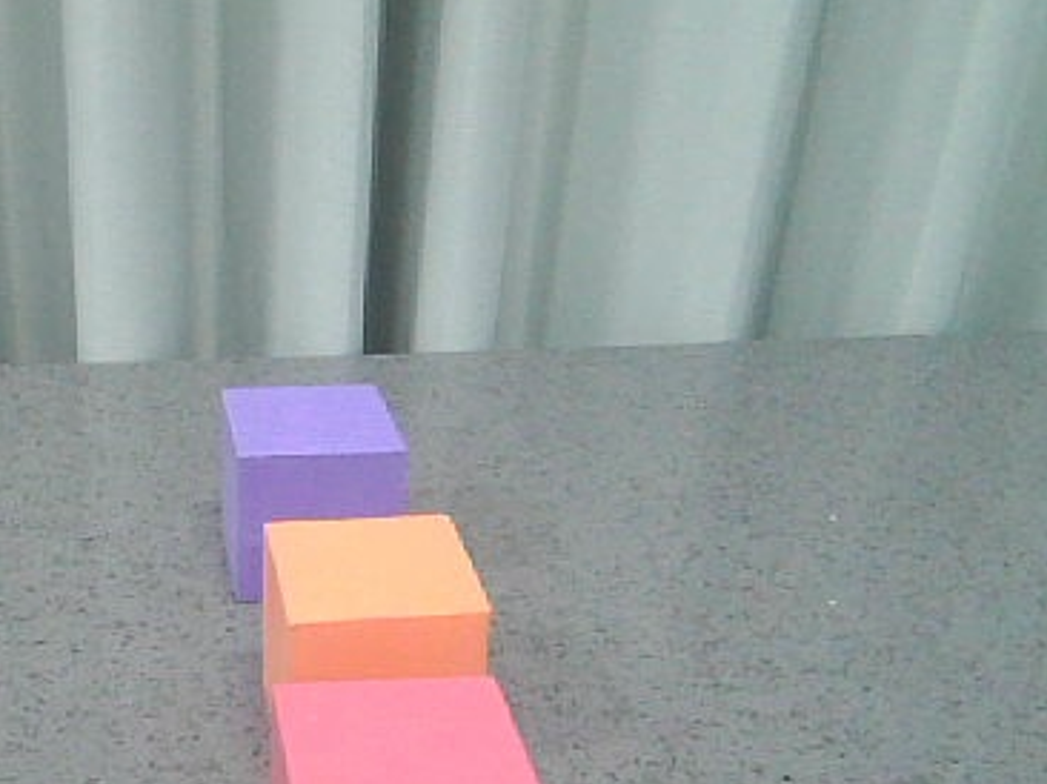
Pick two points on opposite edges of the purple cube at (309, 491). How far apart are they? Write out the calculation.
Real span ≈ 6.6 cm
Edge pixels: (223, 494), (406, 489)
Apparent span = √((406 − 223)² + (494 − 489)²) = 183 px
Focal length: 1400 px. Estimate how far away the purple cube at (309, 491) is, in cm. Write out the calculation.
Depth = focal length × real span ÷ apparent span = 1400 × 6.6 ÷ 183 = 50.5 cm
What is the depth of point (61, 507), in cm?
57.5
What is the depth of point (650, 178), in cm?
72.9
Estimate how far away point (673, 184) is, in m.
0.727
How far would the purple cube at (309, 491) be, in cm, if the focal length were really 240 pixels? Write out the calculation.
Depth = focal length × real span ÷ apparent span = 240 × 6.6 ÷ 183 = 8.7 cm
